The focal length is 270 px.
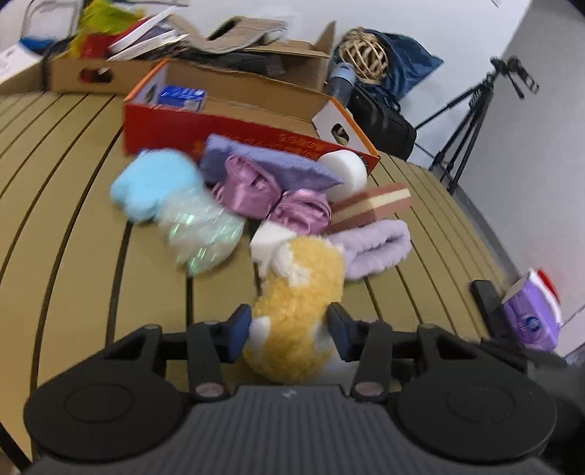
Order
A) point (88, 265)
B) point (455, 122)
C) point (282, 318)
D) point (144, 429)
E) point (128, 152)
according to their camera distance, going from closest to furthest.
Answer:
point (144, 429), point (282, 318), point (88, 265), point (128, 152), point (455, 122)

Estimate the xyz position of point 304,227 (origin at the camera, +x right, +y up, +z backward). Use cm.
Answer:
(1.2, 1.6, -25.2)

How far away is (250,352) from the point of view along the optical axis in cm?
14.7

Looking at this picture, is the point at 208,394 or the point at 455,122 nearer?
the point at 208,394

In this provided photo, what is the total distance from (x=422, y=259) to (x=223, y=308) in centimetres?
27.5

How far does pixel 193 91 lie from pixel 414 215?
16.35 inches

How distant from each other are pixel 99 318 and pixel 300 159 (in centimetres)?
22.0

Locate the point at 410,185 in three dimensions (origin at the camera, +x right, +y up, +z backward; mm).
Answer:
(238, 117, -499)

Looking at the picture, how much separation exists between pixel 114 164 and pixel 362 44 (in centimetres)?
85.7

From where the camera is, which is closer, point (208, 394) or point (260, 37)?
point (208, 394)

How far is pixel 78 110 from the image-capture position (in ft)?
0.938

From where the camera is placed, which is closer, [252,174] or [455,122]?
[252,174]

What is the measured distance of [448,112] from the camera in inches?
42.45

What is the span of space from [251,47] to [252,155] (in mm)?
437

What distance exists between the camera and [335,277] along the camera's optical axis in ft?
0.542

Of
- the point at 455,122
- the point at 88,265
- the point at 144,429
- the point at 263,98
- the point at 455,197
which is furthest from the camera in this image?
the point at 455,197

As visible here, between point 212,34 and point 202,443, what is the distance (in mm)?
841

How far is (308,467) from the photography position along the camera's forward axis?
0.036 m

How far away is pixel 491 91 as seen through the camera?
27.72 inches

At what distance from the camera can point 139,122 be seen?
23.3cm

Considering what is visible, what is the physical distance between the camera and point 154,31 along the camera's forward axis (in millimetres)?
353

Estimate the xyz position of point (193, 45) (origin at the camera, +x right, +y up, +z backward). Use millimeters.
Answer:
(-188, 382, -397)

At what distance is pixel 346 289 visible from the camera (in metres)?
0.256
